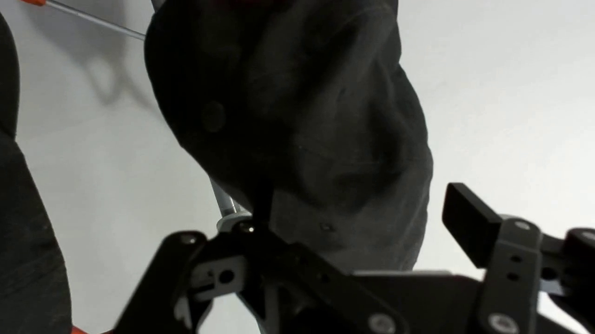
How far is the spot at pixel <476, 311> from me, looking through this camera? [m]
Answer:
0.073 m.
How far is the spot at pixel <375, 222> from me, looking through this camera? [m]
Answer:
0.167 m.
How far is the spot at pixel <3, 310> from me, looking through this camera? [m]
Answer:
0.197 m.
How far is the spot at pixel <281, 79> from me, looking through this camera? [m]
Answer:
0.153 m.
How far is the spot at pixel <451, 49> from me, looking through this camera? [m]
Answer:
0.638 m.
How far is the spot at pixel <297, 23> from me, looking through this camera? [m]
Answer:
0.155 m.
